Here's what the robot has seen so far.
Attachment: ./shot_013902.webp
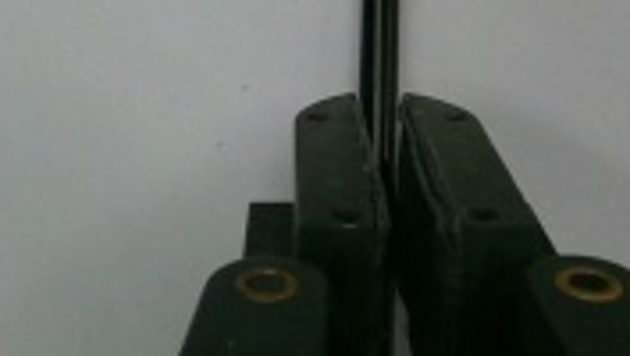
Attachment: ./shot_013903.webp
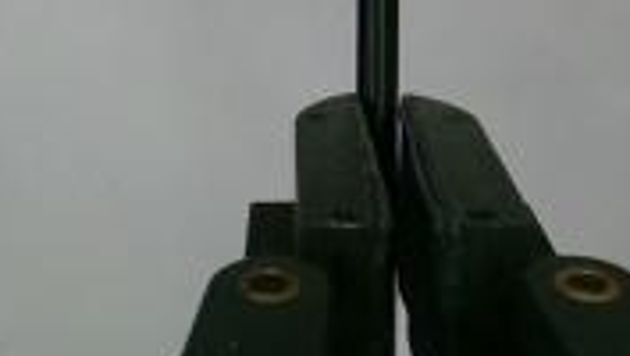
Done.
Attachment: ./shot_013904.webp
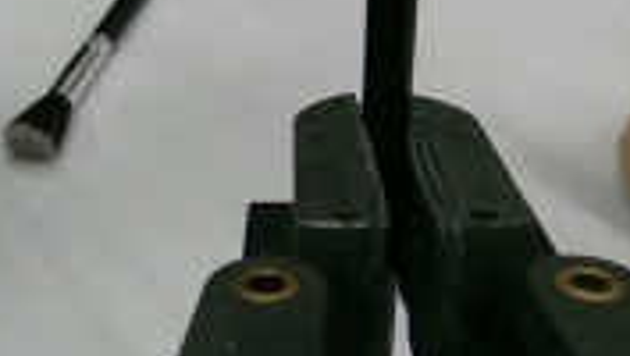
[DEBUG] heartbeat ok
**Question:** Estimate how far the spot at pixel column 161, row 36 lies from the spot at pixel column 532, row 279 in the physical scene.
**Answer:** 33.2 centimeters.

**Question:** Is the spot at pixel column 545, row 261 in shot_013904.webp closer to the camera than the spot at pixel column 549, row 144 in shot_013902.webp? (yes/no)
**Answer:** Yes.

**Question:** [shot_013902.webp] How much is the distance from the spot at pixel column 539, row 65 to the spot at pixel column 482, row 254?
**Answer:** 5.7 centimeters.

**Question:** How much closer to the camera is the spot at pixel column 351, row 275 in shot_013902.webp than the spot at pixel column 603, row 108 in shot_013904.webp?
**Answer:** 23.6 centimeters.

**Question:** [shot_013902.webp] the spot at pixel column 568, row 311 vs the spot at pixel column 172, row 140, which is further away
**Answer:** The spot at pixel column 172, row 140.

